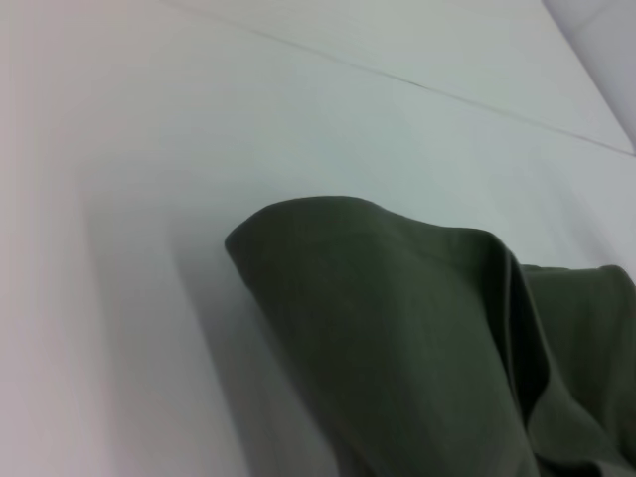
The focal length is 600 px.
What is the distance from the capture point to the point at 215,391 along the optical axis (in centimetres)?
21.4

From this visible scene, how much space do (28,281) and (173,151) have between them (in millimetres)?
91

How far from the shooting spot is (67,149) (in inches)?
9.00

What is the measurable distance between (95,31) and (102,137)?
0.06 meters

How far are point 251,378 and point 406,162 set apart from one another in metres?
0.21

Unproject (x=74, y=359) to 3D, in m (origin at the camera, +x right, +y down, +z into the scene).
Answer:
(-0.073, 0.036, 0.189)

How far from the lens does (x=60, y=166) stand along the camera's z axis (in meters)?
0.22

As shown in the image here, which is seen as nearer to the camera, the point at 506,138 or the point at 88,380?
the point at 88,380

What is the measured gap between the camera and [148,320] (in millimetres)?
212

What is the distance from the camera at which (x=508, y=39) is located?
0.67 m

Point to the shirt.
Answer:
[417,339]

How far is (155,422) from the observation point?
0.638 feet

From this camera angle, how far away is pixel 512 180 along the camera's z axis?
0.48 metres

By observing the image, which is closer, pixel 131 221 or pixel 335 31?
pixel 131 221

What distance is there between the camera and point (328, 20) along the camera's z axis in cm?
42.1

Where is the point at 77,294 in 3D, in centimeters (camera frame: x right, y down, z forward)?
(-7.7, 1.7, 20.1)

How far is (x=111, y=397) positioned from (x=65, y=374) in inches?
0.62
